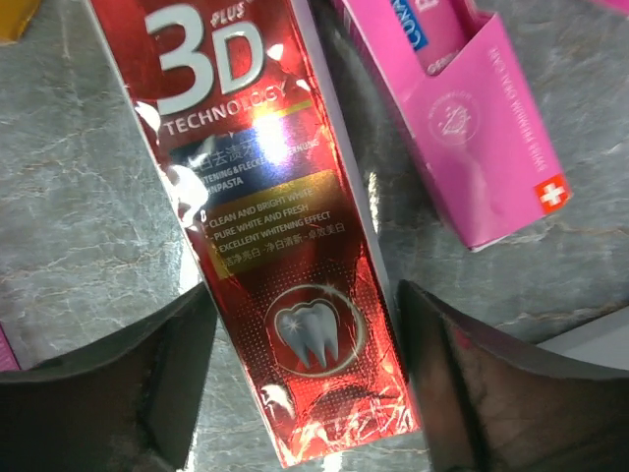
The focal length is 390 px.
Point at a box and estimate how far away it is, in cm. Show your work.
Position in the image: (468, 118)
Opposite edges: (401, 127), (519, 68)
Size in pixels = √((519 - 401)² + (127 - 68)²) = 132 px
Real size ≈ 3.8 cm
Depth = focal length · real size / size in pixels = 390 · 3.8 / 132 = 11.2 cm
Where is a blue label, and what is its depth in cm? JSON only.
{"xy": [411, 27], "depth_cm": 11.3}
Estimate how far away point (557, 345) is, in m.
0.159
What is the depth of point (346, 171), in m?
0.118
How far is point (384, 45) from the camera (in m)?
0.112
